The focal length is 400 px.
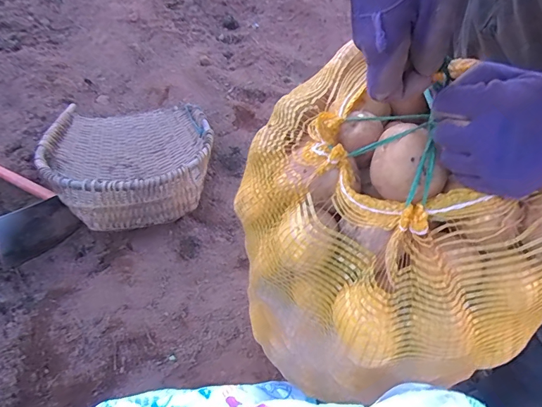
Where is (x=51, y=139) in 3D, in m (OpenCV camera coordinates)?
(-0.650, -0.191, 1.195)

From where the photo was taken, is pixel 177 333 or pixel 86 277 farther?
pixel 86 277

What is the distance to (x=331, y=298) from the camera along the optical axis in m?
0.320

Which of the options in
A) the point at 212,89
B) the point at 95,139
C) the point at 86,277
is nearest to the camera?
the point at 86,277

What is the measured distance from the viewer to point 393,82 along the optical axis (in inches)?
10.46

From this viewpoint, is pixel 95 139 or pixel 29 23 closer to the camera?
pixel 95 139

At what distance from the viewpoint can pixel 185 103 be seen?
1.482 m

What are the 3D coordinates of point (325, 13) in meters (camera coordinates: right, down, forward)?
(0.261, -0.912, 1.931)

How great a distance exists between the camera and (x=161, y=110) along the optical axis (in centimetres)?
148.4

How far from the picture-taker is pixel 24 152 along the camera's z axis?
1.338m

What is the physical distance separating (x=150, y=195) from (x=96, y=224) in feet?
0.512

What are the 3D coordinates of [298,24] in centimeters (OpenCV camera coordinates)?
(13.1, -86.5, 195.2)

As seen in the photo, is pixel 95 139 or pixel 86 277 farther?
pixel 95 139

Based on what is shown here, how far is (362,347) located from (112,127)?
133.0 centimetres

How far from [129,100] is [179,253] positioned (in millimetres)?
822

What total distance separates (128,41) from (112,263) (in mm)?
1206

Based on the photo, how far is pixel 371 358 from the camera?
0.293m

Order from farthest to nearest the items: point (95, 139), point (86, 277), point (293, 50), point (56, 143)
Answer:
point (293, 50)
point (95, 139)
point (56, 143)
point (86, 277)

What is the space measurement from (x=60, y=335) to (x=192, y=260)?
357 millimetres

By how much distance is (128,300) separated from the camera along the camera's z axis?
39.40 inches

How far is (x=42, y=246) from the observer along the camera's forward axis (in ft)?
3.633

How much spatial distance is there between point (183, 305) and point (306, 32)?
1447 mm

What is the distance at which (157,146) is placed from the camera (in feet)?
4.522
